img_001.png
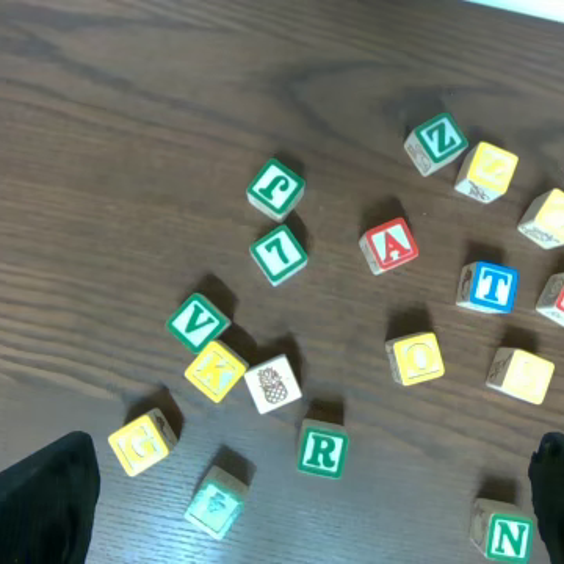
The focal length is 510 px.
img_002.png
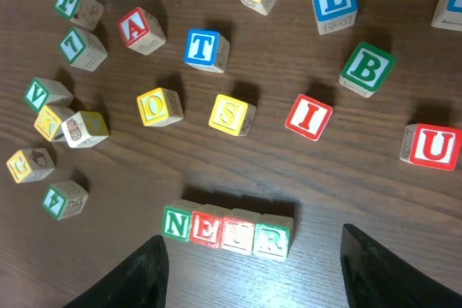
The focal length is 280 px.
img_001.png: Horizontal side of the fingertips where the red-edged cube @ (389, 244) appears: right
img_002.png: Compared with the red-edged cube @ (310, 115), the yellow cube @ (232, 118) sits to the left in the photo.
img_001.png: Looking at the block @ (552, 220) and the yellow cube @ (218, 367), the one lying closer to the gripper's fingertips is the yellow cube.
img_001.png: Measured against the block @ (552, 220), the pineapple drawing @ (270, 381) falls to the left in the image.
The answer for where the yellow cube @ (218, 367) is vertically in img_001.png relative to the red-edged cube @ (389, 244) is down.
